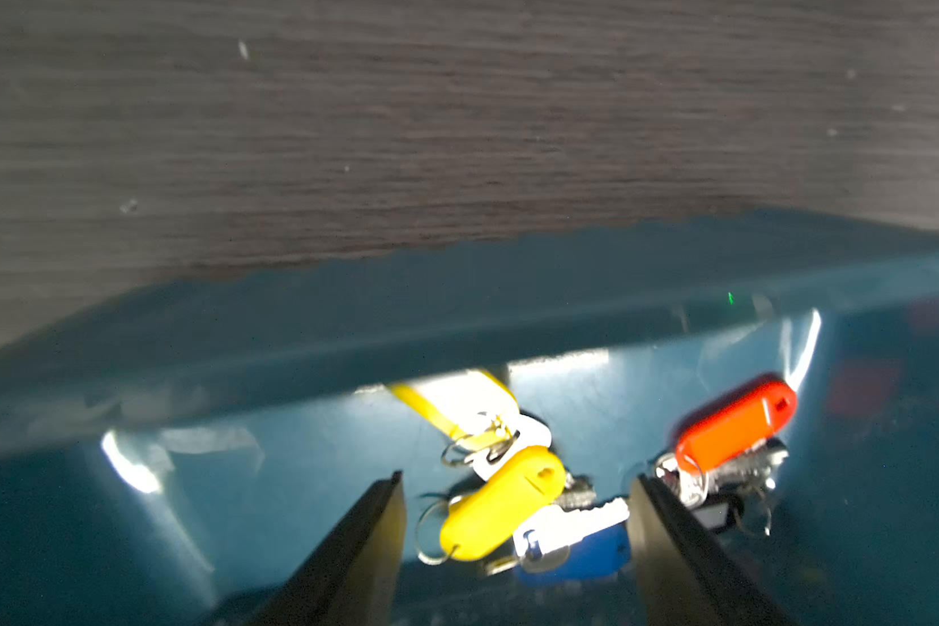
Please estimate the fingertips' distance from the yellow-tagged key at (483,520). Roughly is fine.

I'd put it at 4 centimetres.

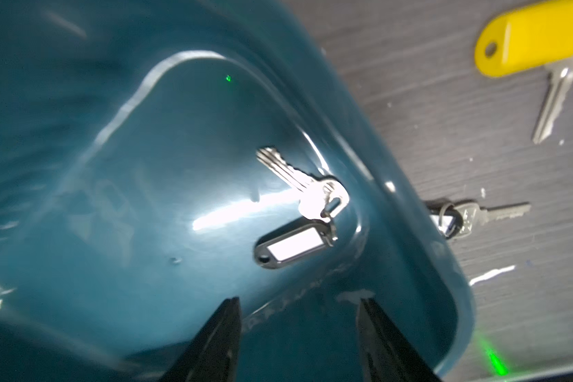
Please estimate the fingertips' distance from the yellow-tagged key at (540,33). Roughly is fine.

I'd put it at 14 centimetres.

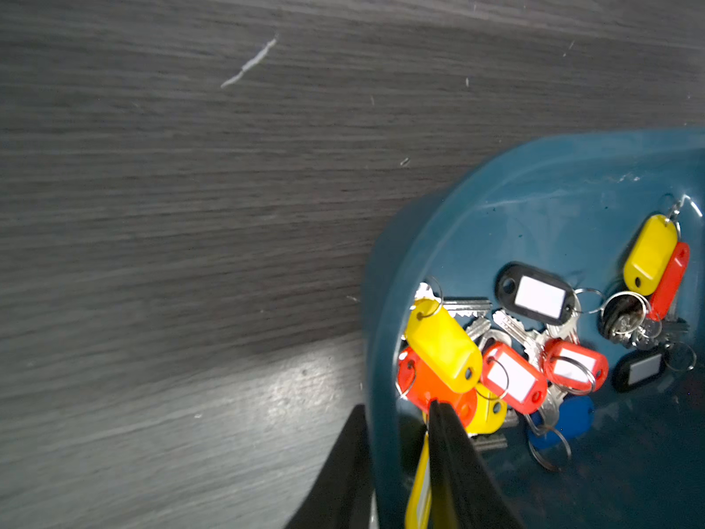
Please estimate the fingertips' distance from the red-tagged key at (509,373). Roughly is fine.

I'd put it at 6 centimetres.

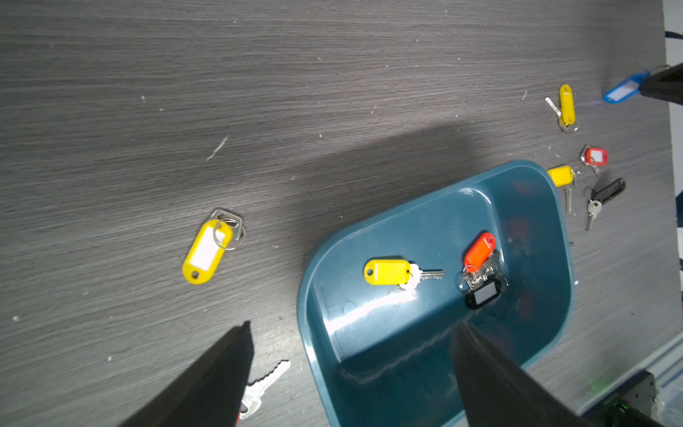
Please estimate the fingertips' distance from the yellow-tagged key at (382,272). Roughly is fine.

I'd put it at 13 centimetres.

